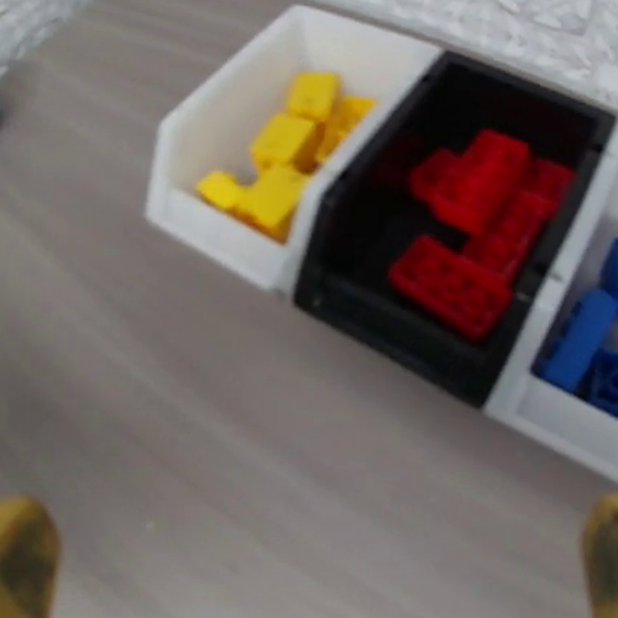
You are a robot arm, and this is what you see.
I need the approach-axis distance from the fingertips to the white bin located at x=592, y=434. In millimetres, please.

Around 130 millimetres.

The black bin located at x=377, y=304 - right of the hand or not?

Yep.

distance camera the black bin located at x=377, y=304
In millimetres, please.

Around 310 millimetres.

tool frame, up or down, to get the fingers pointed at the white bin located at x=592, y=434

Down.

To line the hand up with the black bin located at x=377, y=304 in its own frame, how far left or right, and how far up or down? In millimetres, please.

Right by 24 millimetres, down by 86 millimetres.

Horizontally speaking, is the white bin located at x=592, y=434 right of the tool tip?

Yep.

